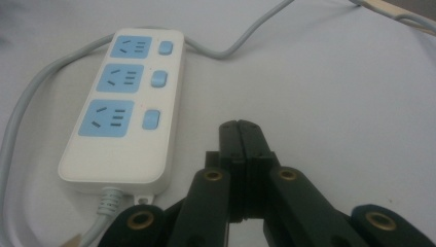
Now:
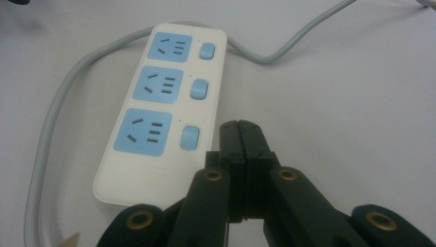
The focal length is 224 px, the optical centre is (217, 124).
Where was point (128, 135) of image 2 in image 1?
[92, 122]
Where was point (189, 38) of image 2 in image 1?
[149, 39]
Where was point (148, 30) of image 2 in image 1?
[111, 36]
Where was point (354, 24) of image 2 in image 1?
[299, 22]
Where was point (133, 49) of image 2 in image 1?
[98, 55]
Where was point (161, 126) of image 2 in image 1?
[124, 111]
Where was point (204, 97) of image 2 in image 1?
[163, 85]
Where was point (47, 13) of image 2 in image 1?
[12, 30]
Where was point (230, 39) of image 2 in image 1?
[188, 39]
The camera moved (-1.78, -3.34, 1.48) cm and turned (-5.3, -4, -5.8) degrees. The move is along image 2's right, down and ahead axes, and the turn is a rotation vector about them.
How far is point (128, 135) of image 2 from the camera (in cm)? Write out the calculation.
Match in image 1: (92, 122)
Lens distortion: small
Without the rotation = (92, 122) rotated by (5.3, 4, 5.8) degrees = (113, 90)
Shift in y = 90 - 135 = -45 px
Pixels from centre = 90 - 124 = -34 px
Depth = (focal length * move down - pixels from centre * move ahead) / shift = (224 * (-3.34) - (-34) * 1.48) / (-45) = (-748.16 - (-50.32)) / (-45) = -697.84 / (-45) = 15.5 cm
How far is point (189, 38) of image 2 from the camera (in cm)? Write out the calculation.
Match in image 1: (149, 39)
Lens distortion: small
Without the rotation = (149, 39) rotated by (5.3, 4, 5.8) degrees = (173, 10)
Shift in y = 10 - 38 = -28 px
Pixels from centre = 10 - 124 = -114 px
Depth = (focal length * move down - pixels from centre * move ahead) / shift = (224 * (-3.34) - (-114) * 1.48) / (-28) = (-748.16 - (-168.72)) / (-28) = -579.44 / (-28) = 20.7 cm
